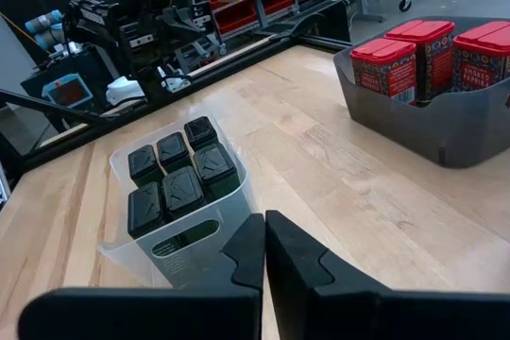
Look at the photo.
Prompt: depth of the red-topped paprika tin seen at (383, 65)
(Unit: centimeters)
Response: ~32.1 cm

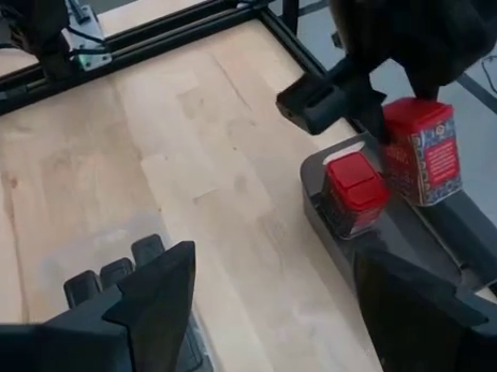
Prompt: depth of the red-topped spice tin seen at (354, 192)
(Unit: centimeters)
Response: ~35.9 cm

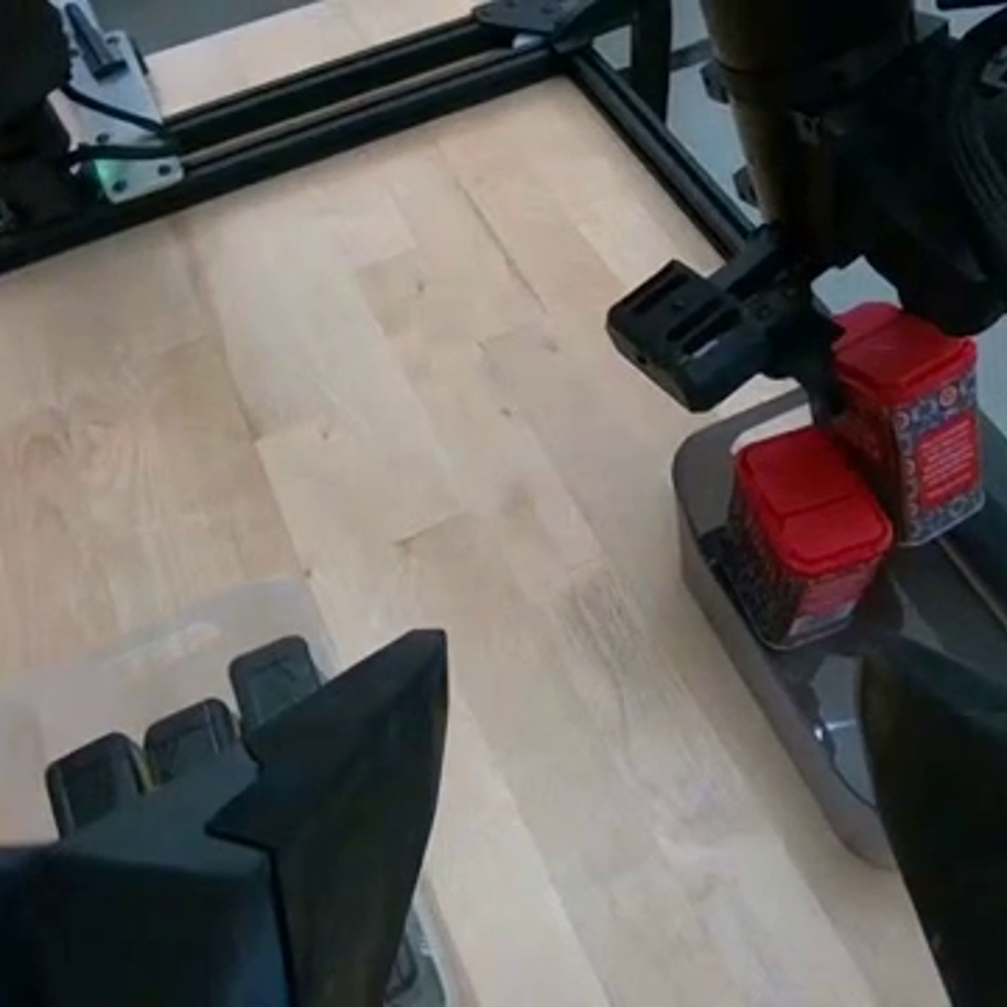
Prompt: depth of the red-topped box seen at (806, 518)
(Unit: centimeters)
Response: ~36.7 cm

